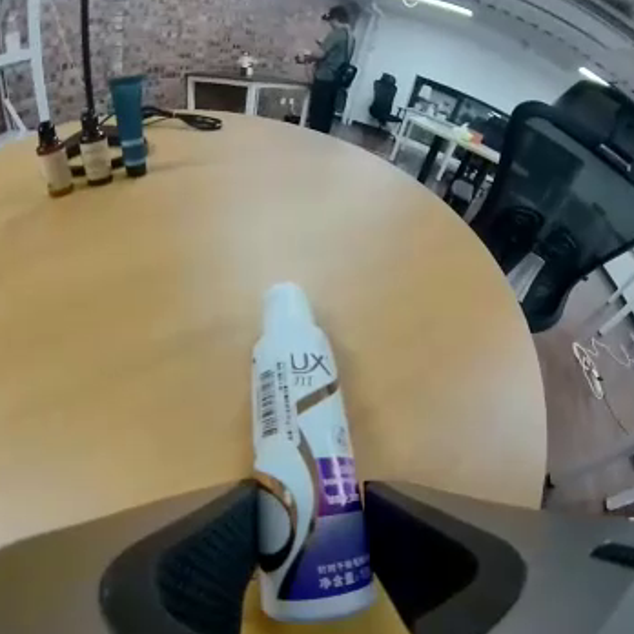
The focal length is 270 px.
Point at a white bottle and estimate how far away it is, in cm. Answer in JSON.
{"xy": [310, 523], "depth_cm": 8.1}
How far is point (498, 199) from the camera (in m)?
0.673
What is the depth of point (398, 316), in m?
0.202
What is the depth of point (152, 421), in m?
0.123
